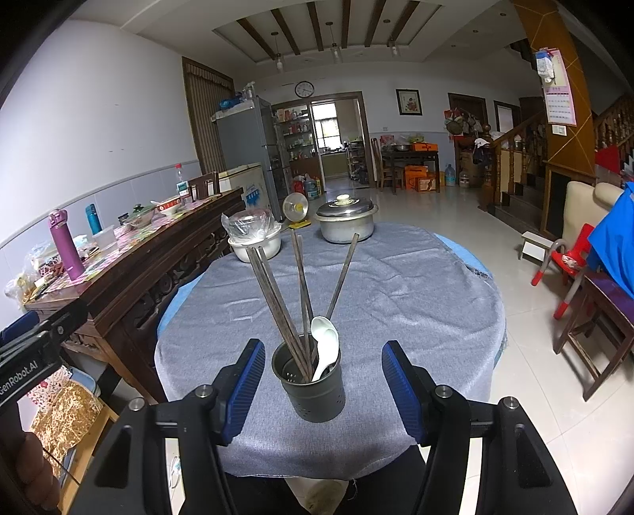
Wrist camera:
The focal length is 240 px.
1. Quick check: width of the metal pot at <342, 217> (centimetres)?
19.1 cm
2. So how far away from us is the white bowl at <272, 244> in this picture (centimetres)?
74.7 cm
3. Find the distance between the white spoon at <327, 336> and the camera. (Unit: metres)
0.265 m
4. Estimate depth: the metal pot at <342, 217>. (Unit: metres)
0.727 m
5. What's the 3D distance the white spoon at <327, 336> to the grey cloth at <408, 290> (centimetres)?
30.4 cm
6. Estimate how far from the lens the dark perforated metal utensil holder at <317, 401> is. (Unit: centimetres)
26.1 cm
